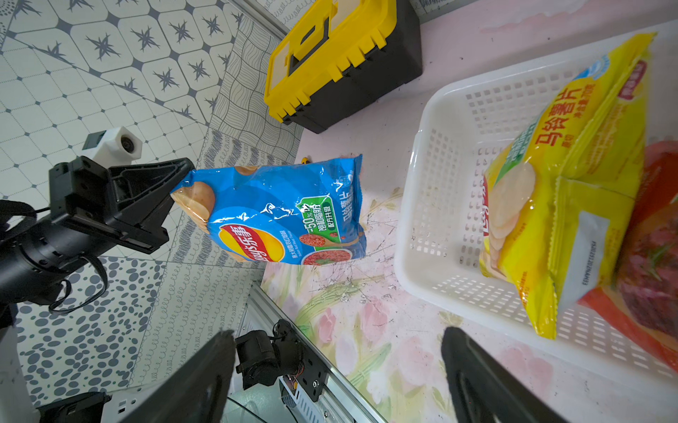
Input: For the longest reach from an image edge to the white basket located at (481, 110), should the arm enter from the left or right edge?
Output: left
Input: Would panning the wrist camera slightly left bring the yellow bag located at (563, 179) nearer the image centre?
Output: no
